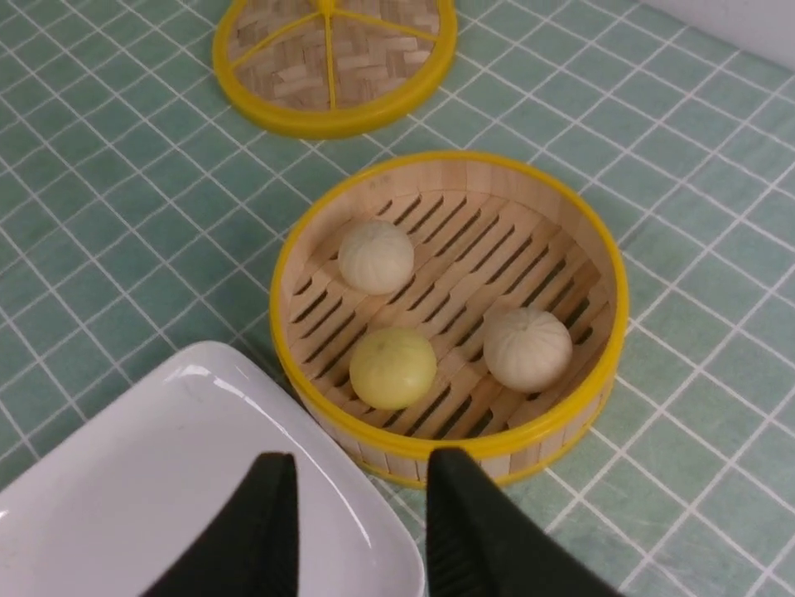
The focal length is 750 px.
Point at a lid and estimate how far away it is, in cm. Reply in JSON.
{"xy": [330, 65], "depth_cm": 64.9}
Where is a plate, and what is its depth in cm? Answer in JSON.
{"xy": [98, 516], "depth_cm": 49.2}
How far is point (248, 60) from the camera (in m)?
0.681
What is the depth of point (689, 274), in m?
0.523
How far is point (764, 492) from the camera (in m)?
0.439
